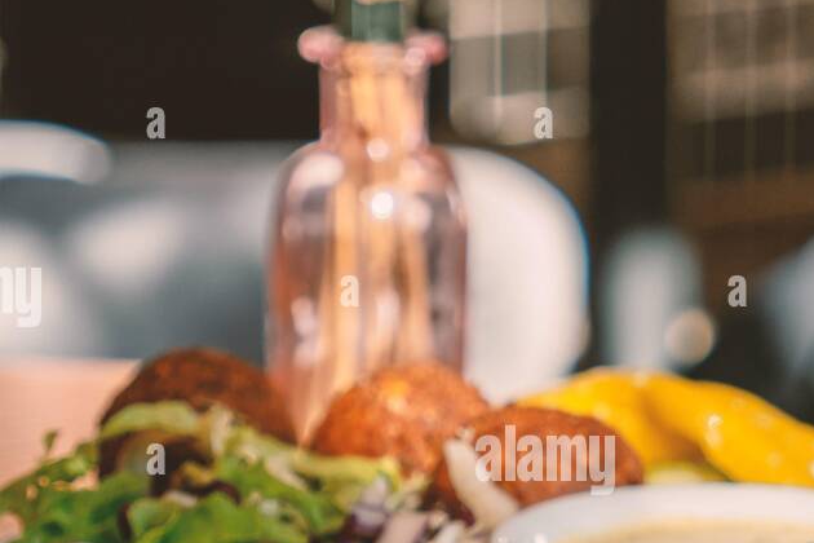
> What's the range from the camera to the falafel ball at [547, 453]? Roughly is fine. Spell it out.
five hundred eighty-eight millimetres
